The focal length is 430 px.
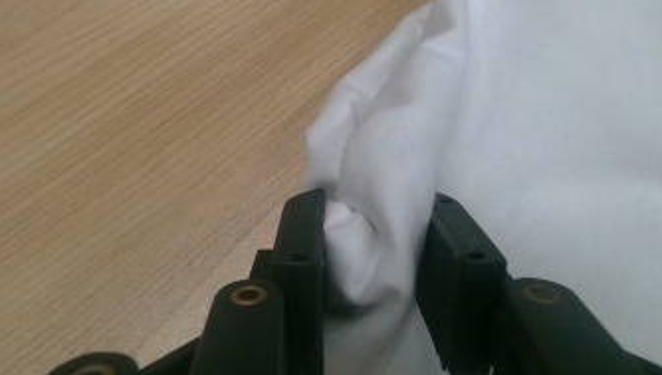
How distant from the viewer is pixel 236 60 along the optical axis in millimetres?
137

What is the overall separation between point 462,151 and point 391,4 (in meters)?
0.07

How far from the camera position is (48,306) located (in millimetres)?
104

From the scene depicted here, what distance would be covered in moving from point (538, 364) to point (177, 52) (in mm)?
129

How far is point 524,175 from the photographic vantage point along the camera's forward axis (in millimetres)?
109

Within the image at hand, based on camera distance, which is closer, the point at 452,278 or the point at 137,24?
the point at 452,278

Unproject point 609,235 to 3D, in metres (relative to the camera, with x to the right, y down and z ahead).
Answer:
(0.069, 0.012, 0.107)

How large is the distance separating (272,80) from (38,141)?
0.07 meters

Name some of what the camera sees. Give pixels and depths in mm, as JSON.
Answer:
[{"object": "cloth", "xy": [369, 233], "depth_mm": 92}]

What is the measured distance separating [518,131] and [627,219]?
0.04 metres

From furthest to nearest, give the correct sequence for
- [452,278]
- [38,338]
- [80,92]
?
[80,92]
[38,338]
[452,278]

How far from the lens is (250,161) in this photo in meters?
0.12

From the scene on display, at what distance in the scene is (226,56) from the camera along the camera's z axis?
13.7 centimetres

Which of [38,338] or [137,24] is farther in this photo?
[137,24]

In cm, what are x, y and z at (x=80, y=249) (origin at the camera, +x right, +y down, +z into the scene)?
(-6.6, 1.6, 11.0)

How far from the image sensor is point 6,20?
0.14 m

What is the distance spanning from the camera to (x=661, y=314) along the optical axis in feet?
0.33

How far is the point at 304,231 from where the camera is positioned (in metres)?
0.08
